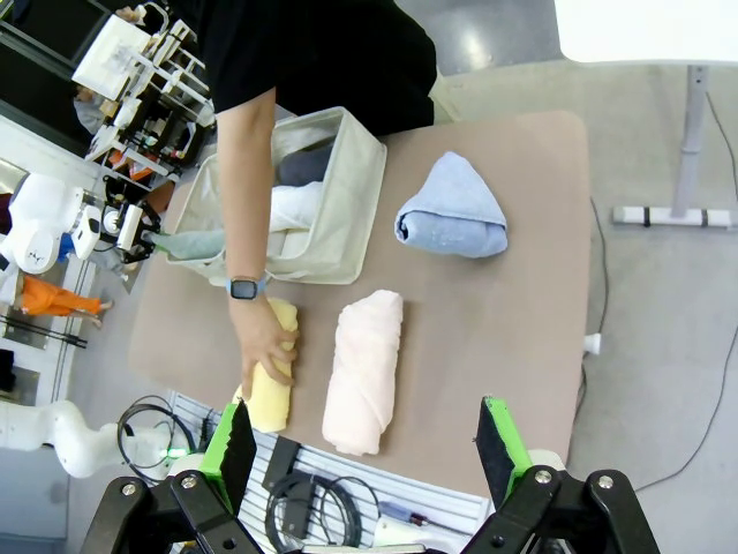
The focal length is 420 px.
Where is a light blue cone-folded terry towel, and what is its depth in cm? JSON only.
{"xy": [454, 216], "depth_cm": 50.9}
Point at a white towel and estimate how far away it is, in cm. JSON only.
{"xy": [360, 403], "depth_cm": 56.8}
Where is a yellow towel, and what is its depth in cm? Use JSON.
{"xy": [268, 404], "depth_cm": 67.8}
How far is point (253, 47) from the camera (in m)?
0.480
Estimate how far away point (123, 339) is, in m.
3.070
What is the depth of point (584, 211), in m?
0.540
